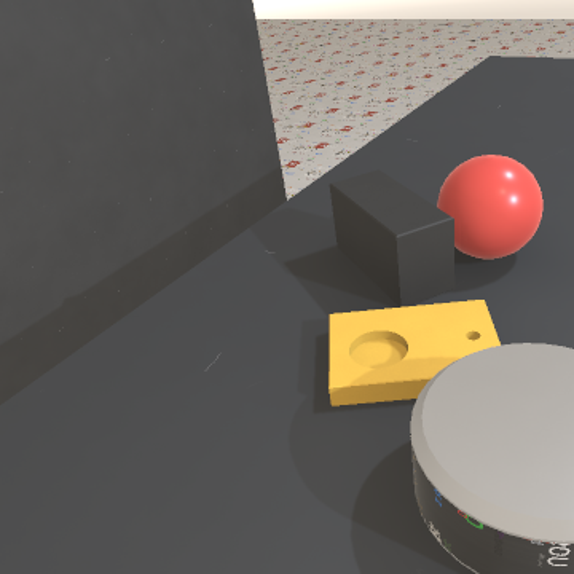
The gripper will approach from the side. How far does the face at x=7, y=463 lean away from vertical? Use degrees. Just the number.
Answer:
90
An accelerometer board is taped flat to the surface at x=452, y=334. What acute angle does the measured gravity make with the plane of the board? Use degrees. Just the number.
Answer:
90
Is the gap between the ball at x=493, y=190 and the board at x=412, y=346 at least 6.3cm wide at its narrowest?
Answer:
nope
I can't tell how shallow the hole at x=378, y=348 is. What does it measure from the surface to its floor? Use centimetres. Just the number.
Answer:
0.5
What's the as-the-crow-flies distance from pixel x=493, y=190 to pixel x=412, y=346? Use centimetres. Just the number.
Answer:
9.6
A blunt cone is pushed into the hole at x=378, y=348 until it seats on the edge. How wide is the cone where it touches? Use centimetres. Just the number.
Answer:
2.7
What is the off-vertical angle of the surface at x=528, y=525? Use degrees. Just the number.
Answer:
45
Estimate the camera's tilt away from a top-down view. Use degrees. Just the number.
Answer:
58
